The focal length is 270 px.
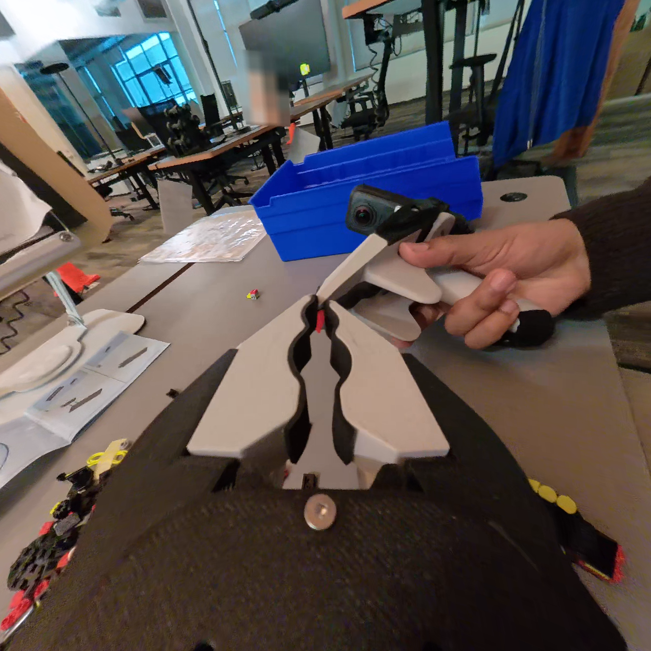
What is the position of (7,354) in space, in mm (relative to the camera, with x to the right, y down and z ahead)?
(-512, 46, 439)

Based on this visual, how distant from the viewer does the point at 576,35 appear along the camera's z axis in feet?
3.896

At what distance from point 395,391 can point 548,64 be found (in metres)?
1.903

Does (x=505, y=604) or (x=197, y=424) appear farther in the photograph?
(x=197, y=424)

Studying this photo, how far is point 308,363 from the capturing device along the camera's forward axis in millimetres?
271

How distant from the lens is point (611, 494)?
150mm

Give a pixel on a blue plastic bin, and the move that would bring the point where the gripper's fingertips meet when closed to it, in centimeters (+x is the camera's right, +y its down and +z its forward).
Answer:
(312, 227), offset (-1.8, -12.4, 23.4)

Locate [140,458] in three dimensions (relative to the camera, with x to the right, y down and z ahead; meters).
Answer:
(-0.042, 0.031, 0.062)

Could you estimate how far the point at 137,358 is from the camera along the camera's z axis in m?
0.343

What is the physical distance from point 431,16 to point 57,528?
68.73 inches

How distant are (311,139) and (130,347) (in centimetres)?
313.0

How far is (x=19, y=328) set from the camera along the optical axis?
226.1 centimetres

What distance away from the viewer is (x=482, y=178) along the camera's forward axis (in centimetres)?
186.1

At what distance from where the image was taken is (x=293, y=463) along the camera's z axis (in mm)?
186

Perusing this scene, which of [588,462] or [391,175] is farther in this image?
[391,175]

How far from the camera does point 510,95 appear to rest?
133.7 cm

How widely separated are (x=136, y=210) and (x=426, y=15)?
502.1 centimetres

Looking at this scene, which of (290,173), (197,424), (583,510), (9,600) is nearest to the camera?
(197,424)

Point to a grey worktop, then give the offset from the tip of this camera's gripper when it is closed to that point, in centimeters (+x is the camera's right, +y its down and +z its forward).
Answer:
[493,405], offset (12.3, 7.3, 4.7)
